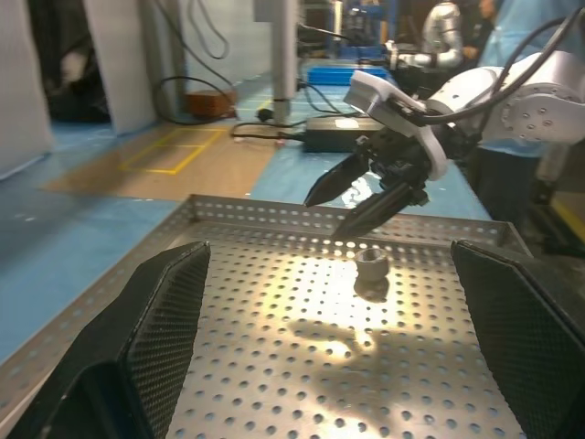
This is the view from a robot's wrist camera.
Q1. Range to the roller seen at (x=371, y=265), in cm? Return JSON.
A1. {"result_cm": 36.0}

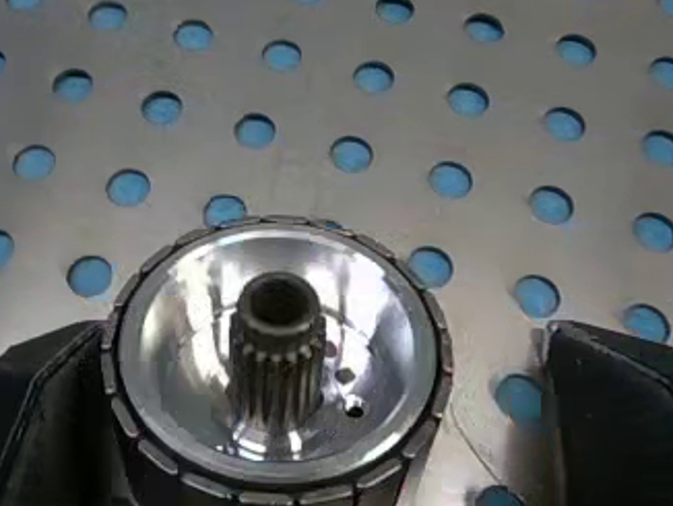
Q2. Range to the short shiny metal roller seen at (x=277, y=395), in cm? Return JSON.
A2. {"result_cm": 8.0}

